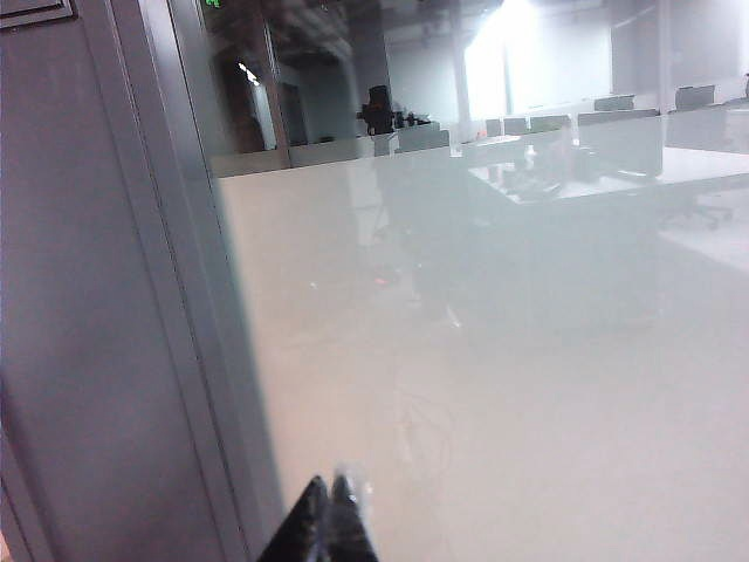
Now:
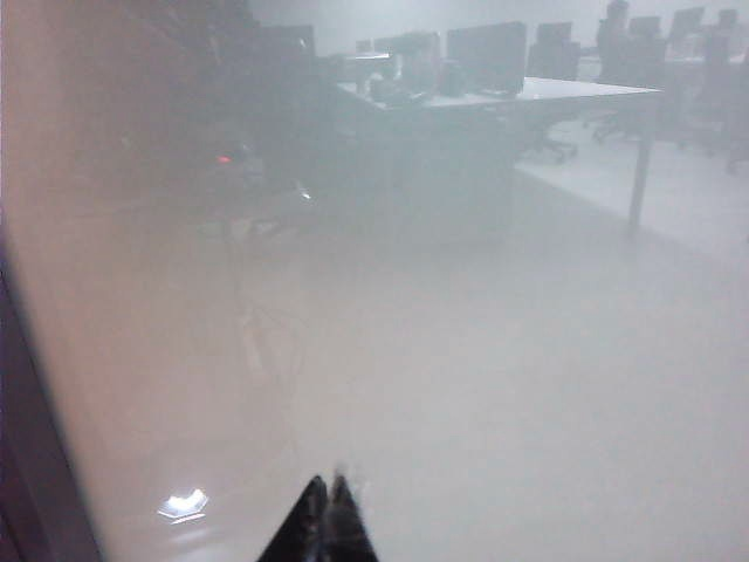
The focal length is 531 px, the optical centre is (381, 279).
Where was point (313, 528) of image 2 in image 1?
on the gripper
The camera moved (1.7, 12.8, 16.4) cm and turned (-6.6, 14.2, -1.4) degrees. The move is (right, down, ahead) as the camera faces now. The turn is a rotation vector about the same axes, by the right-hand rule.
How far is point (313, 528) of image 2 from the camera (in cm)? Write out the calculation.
Same point in image 1: it moves with the camera, so can't triangulate
Depth by eye ~ 8.2 cm
